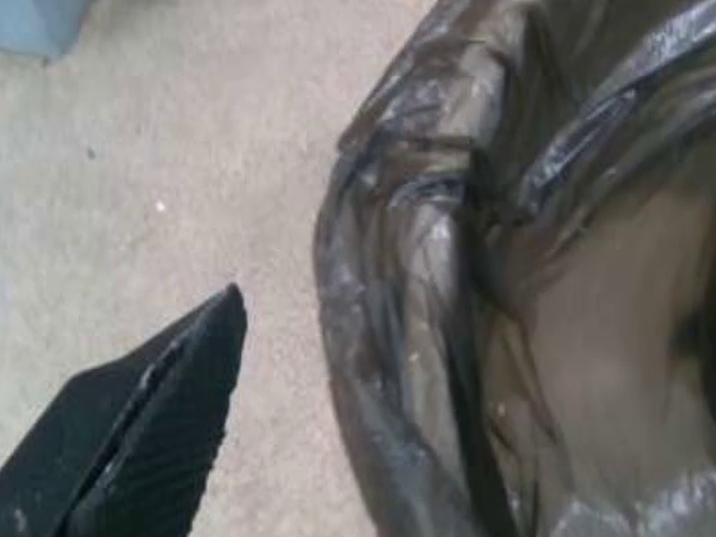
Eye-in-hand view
| distant one of point (663, 111), point (562, 56) | point (663, 111) |
| distant one of point (178, 42), point (400, 441) | point (178, 42) |
| distant one of point (251, 103), point (699, 520) | point (251, 103) |
